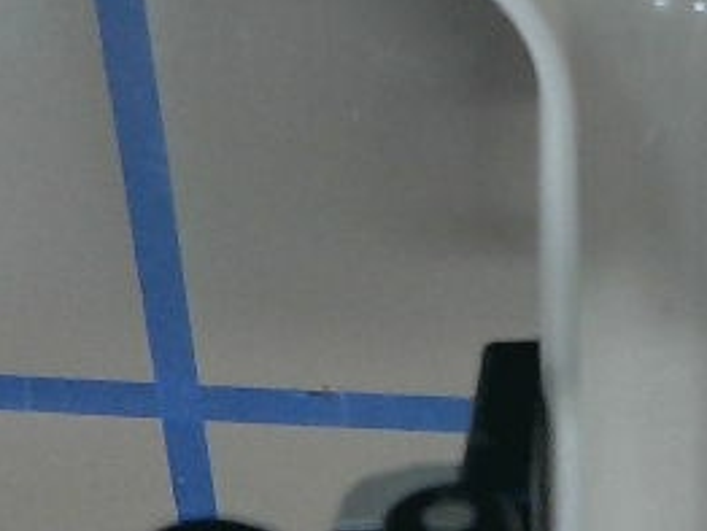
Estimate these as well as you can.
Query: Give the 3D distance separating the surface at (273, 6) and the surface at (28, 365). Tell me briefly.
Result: That's roughly 10.5 centimetres.
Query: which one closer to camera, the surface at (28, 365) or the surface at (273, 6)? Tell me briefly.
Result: The nearer one is the surface at (273, 6).
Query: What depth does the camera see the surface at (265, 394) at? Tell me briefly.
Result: It's roughly 28.9 centimetres from the lens.
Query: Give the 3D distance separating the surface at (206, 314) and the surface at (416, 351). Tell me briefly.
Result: Around 4.5 centimetres, point to point.
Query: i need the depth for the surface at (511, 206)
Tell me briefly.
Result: About 25.3 centimetres.
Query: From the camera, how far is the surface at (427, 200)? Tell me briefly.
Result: 25.6 centimetres or so.
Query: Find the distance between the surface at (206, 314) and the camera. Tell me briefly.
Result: The surface at (206, 314) sits about 28.1 centimetres away.
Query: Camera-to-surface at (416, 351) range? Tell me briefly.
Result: It's 27.5 centimetres away.
